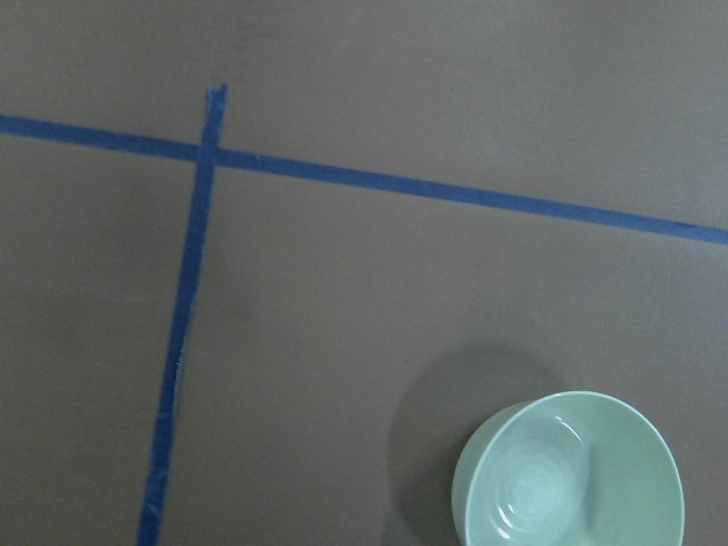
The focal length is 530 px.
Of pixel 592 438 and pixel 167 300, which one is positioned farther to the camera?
pixel 592 438

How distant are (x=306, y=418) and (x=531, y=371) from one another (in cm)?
13.0

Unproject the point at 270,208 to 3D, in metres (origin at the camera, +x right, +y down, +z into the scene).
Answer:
(-0.050, -0.036, 0.279)

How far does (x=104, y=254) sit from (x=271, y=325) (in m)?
0.088

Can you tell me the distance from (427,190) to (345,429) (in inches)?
5.42

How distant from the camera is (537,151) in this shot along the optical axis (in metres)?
0.317

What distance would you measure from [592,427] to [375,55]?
24.0 cm

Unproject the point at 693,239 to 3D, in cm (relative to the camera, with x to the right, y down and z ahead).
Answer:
(20.9, -2.3, 33.6)

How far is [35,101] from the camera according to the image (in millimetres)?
260

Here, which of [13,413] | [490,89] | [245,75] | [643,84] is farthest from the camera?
[643,84]

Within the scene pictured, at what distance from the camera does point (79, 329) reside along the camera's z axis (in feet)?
0.828

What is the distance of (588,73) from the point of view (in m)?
0.331

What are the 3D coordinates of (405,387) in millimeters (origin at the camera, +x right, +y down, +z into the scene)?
(22, 60, 285)

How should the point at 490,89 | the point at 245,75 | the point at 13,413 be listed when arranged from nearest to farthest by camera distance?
the point at 13,413 → the point at 245,75 → the point at 490,89

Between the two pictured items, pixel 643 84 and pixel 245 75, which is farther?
pixel 643 84

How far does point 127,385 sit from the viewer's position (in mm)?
254

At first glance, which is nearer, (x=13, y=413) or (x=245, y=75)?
(x=13, y=413)

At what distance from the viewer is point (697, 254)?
1.100 feet

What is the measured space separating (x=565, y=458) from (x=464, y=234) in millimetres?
136

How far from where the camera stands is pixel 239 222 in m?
0.275

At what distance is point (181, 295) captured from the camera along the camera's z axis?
26.4cm

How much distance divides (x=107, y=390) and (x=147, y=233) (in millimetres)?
78

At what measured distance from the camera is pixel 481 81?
12.38 inches
